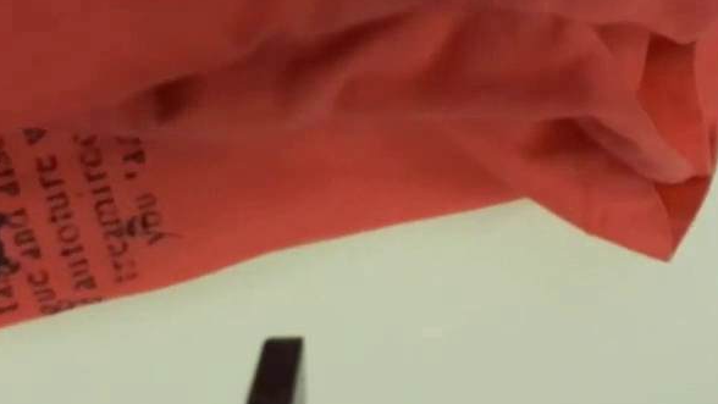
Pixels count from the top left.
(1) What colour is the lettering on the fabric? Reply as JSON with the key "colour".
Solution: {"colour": "black"}
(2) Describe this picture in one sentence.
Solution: A reddish-orange piece of fabric with dark printed lettering lies across a plain pale surface, with a dark gripper tip showing at the bottom edge.
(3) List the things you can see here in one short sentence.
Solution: I can see a piece of printed fabric, a pale surface and the tip of a dark gripper.
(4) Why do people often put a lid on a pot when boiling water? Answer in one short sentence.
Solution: A lid keeps the heat in, so the water boils faster.
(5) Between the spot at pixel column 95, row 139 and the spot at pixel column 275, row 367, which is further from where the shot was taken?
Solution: The spot at pixel column 95, row 139
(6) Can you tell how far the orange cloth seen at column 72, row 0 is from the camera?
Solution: 16.0 cm
